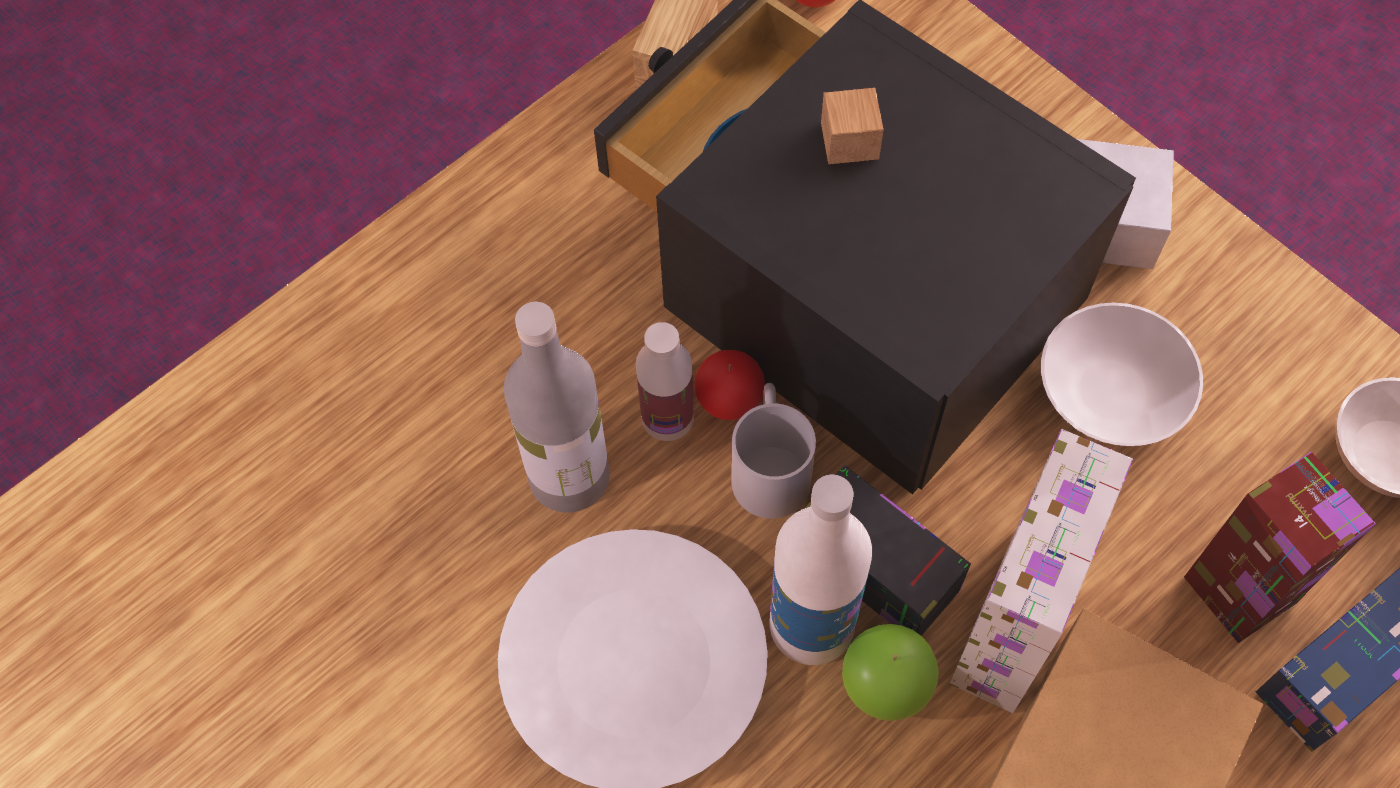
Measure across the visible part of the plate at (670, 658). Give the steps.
True size ≈ 23.3 cm
Opposite edges: (498, 658), (766, 658)
Apparent size = 766 − 498 = 268 px
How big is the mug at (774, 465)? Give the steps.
True size ≈ 12.0 cm
Opposite edges: (774, 386), (774, 518)
Apparent size = 518 − 386 = 132 px
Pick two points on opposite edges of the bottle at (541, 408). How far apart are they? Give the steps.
True size ≈ 7.2 cm
Opposite edges: (510, 415), (597, 398)
Apparent size = √((597 − 510)² + (415 − 398)²) = 89 px
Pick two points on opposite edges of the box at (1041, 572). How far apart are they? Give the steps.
True size ≈ 6.0 cm
Opposite edges: (1004, 556), (1079, 588)
Apparent size = √((1079 − 1004)² + (588 − 556)²) = 82 px
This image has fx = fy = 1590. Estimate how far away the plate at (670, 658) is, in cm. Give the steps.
Distance = focal length × true size / apparent size = 1590 × 23.3 / 268 = 138.2 cm
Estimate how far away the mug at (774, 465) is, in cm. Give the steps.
Distance = focal length × true size / apparent size = 1590 × 12.0 / 132 = 144.5 cm
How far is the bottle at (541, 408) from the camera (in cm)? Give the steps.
Distance = focal length × true size / apparent size = 1590 × 7.2 / 89 = 128.6 cm
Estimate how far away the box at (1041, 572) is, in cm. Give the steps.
Distance = focal length × true size / apparent size = 1590 × 6.0 / 82 = 116.3 cm
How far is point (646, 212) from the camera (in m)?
1.61
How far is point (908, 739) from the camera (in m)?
1.38
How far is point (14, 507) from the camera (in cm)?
148.2
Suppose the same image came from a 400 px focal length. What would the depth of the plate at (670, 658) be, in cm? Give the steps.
Distance = focal length × true size / apparent size = 400 × 23.3 / 268 = 34.8 cm
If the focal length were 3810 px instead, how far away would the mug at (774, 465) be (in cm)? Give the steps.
Distance = focal length × true size / apparent size = 3810 × 12.0 / 132 = 346.4 cm
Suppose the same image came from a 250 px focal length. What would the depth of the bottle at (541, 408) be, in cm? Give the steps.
Distance = focal length × true size / apparent size = 250 × 7.2 / 89 = 20.2 cm
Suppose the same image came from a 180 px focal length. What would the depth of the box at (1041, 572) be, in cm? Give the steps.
Distance = focal length × true size / apparent size = 180 × 6.0 / 82 = 13.2 cm
